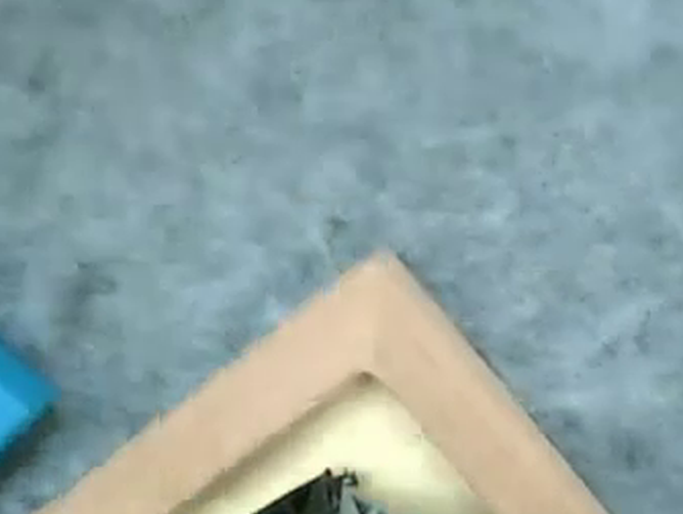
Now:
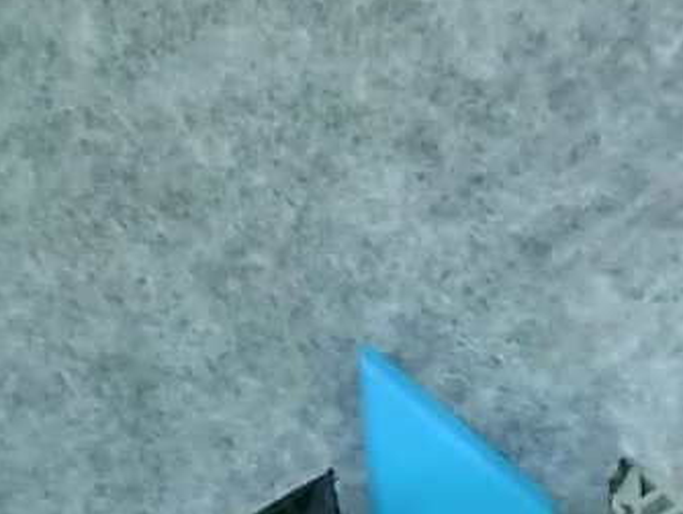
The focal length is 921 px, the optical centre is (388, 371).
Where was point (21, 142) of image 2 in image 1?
out of view
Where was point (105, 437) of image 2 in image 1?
out of view
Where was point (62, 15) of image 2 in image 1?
out of view
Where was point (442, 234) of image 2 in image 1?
out of view
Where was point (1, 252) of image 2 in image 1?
out of view
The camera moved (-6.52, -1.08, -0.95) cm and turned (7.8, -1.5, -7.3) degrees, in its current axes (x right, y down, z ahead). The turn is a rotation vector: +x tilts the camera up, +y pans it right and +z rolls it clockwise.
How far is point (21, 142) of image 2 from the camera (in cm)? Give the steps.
In image 1: out of view, so can't triangulate
Depth: about 12.9 cm
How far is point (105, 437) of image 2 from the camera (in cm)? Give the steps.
In image 1: out of view, so can't triangulate
Depth: about 13.6 cm
